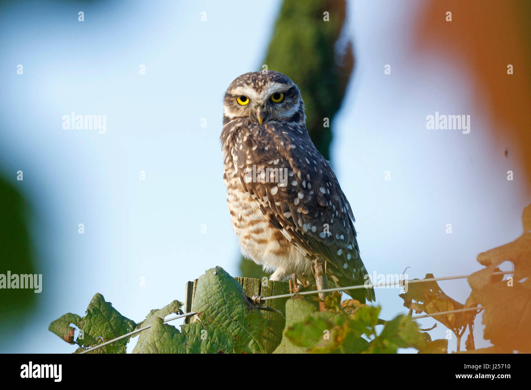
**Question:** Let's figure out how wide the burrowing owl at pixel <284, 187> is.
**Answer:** 9.7 cm

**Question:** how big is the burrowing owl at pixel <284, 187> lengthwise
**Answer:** 23.0 cm

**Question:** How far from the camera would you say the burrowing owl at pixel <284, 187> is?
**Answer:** 51.4 cm

